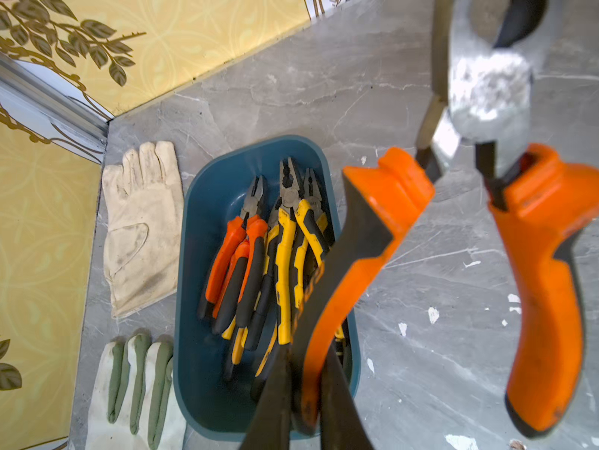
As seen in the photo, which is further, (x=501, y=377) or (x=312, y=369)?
(x=501, y=377)

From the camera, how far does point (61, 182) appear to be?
1.388 ft

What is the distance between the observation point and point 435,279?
23.8cm

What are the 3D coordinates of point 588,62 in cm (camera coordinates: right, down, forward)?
(29.3, -15.5, 24.8)

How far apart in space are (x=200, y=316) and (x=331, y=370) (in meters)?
0.209

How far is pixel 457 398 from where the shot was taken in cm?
21.0

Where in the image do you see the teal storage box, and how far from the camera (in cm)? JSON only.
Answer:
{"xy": [210, 390], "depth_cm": 24.1}

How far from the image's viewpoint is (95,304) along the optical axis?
369 millimetres

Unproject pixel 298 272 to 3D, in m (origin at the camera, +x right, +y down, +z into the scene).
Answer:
(-0.001, 0.043, 0.246)

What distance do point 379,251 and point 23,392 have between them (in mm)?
506

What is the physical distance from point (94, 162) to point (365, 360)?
563mm

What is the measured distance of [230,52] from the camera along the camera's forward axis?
17.49 inches

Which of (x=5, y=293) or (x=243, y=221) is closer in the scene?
(x=243, y=221)

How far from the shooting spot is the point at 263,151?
0.275m

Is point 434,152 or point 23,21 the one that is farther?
point 23,21

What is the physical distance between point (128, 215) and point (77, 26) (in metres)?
0.277

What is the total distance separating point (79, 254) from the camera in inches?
16.77

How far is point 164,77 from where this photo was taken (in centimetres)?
46.2
